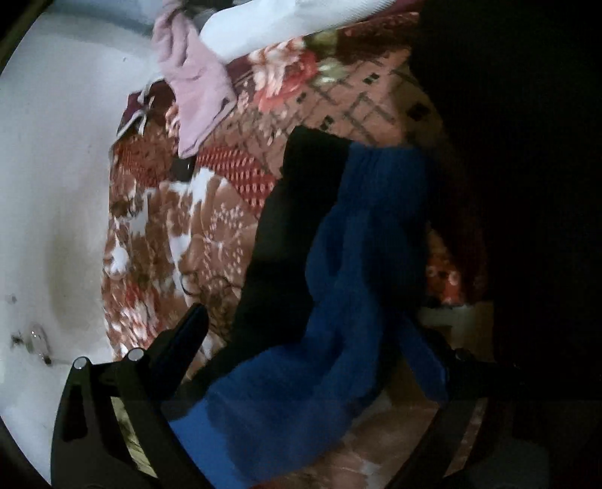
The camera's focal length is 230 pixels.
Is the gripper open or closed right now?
The gripper is open, with its two fingers spread apart.

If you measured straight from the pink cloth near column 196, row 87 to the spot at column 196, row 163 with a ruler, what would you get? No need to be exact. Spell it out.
one hundred sixty-one millimetres

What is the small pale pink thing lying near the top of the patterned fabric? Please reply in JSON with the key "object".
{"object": "a piece of soft cloth, possibly a sock"}

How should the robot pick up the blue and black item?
Pinch a fold of the fabric and lift gently.

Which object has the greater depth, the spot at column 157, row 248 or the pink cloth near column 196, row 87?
the spot at column 157, row 248

